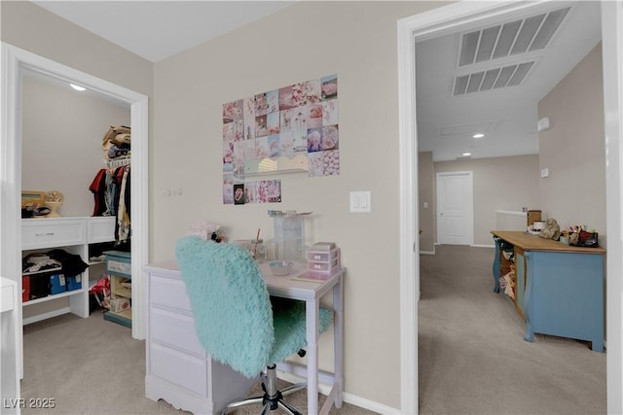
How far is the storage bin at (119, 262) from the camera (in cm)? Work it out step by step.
Edges: (119, 251), (119, 276)
True size ≈ 24.1 cm
Size in pixels = 276 - 251 = 25 px
Focal length ≈ 270 px
Depth = focal length * true size / size in pixels = 270 * 24.1 / 25 = 260.3 cm
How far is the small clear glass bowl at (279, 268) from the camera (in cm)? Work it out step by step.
Edges: (269, 267), (293, 267)
True size ≈ 12.6 cm
Size in pixels = 293 - 269 = 24 px
Depth = focal length * true size / size in pixels = 270 * 12.6 / 24 = 141.8 cm
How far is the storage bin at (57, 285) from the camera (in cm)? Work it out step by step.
Edges: (57, 273), (57, 294)
True size ≈ 19.3 cm
Size in pixels = 294 - 273 = 21 px
Depth = focal length * true size / size in pixels = 270 * 19.3 / 21 = 248.1 cm
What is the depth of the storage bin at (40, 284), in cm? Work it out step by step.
Edges: (39, 273), (39, 298)
True size ≈ 23.0 cm
Size in pixels = 298 - 273 = 25 px
Depth = focal length * true size / size in pixels = 270 * 23.0 / 25 = 248.4 cm
